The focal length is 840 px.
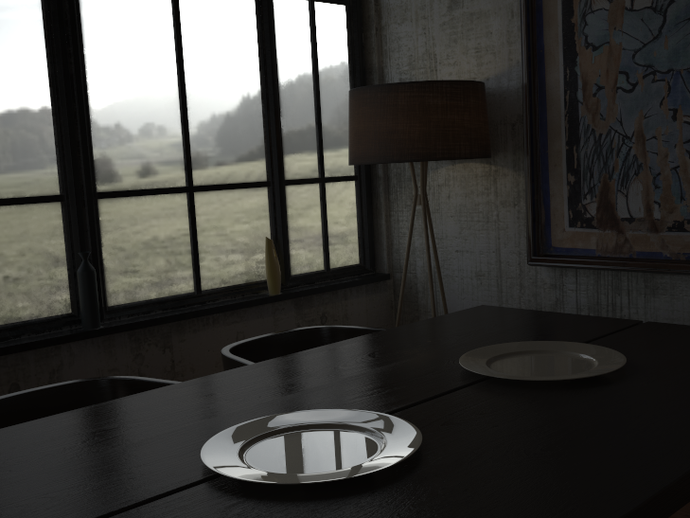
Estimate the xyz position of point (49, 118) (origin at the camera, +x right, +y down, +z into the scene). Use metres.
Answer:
(-1.31, -0.62, 3.79)

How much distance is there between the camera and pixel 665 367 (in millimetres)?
2572

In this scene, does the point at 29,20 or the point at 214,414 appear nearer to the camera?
the point at 214,414

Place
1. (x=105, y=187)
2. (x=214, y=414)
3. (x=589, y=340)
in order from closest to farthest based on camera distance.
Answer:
1. (x=214, y=414)
2. (x=589, y=340)
3. (x=105, y=187)

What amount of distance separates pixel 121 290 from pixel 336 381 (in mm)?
1771

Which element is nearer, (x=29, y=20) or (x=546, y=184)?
(x=29, y=20)

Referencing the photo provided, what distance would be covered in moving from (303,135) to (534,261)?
4.92 feet

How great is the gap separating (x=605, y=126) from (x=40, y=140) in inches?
103

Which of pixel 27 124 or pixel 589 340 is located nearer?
pixel 589 340

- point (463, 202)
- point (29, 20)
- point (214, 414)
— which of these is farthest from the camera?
point (463, 202)

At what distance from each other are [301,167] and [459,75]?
103cm

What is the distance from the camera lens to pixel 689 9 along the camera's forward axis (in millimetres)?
3660

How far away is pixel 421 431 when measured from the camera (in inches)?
82.9

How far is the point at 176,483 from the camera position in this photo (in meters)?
1.85

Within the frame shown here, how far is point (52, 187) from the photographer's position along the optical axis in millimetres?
3803

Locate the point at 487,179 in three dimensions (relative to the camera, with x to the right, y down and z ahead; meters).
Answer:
(0.79, -0.44, 4.62)

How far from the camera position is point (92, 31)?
3.91 metres

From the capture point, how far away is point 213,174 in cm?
440

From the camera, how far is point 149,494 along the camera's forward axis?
5.90ft

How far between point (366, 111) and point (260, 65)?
77 centimetres

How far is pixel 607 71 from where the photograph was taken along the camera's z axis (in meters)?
3.98

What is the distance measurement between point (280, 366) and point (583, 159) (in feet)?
6.70

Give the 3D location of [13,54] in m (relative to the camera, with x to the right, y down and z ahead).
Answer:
(-1.42, -0.88, 3.66)
